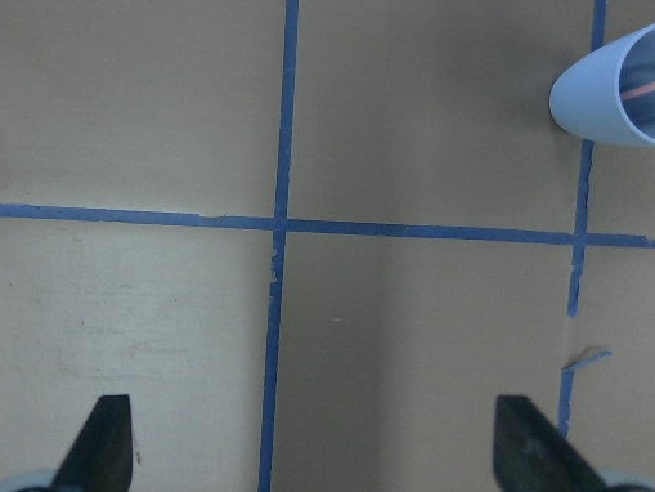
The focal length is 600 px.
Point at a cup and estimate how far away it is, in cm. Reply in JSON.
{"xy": [611, 97], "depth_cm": 37.4}
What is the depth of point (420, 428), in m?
0.490
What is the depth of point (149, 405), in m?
0.485
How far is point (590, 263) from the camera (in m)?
0.483
